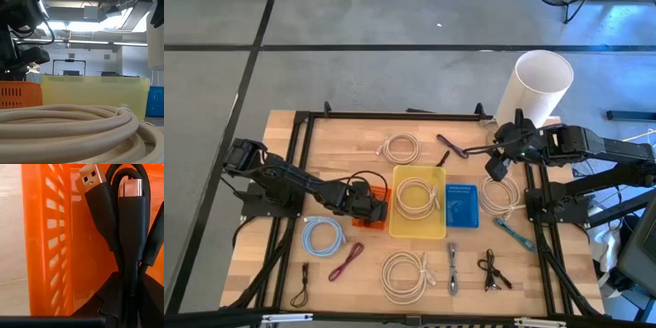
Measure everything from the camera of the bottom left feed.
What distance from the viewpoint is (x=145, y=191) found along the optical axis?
0.284 feet

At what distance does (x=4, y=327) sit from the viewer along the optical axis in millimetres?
38

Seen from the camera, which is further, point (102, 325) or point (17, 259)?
point (17, 259)

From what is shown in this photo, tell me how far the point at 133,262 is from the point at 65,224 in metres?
0.046

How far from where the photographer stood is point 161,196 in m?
0.122

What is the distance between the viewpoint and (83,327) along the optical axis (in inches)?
1.39

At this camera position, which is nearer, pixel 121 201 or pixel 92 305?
pixel 92 305

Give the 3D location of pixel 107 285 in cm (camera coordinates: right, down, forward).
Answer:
(1.2, 1.8, 8.4)

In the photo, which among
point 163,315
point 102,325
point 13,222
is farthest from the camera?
point 13,222

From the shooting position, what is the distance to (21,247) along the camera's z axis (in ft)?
0.372

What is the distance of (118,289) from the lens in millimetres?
80

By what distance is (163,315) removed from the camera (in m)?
0.059

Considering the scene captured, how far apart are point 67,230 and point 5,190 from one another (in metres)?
0.040

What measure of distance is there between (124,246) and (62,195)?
0.045m

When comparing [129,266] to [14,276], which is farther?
[14,276]

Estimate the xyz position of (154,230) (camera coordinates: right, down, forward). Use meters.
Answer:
(0.038, -0.008, 0.091)

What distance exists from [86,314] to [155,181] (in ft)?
0.337

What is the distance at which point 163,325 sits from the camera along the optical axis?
6.0 cm

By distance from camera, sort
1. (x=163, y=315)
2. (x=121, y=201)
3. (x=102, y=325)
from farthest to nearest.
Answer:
(x=121, y=201) > (x=163, y=315) > (x=102, y=325)

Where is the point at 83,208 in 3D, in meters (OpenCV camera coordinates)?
(0.002, -0.023, 0.116)

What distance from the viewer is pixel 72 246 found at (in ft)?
0.381

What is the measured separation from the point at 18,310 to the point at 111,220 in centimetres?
7.9
